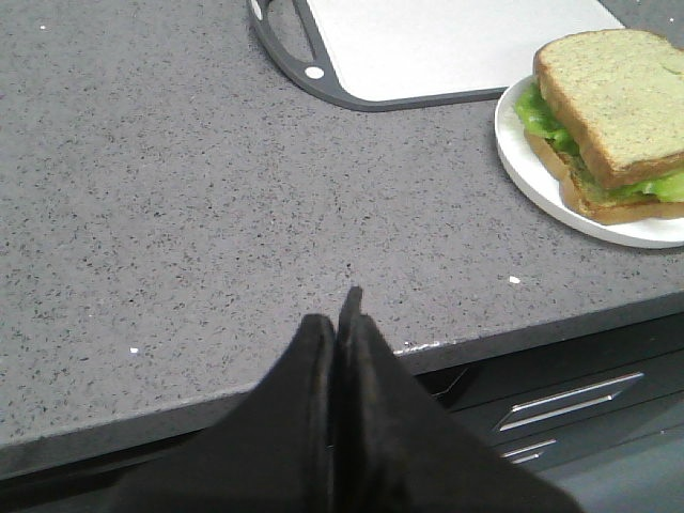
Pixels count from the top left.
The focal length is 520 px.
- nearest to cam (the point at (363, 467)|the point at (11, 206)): point at (363, 467)
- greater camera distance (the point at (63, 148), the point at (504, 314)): point at (63, 148)
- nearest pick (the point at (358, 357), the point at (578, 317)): point at (358, 357)
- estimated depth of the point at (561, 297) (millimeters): 325
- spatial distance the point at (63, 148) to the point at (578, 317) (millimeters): 360
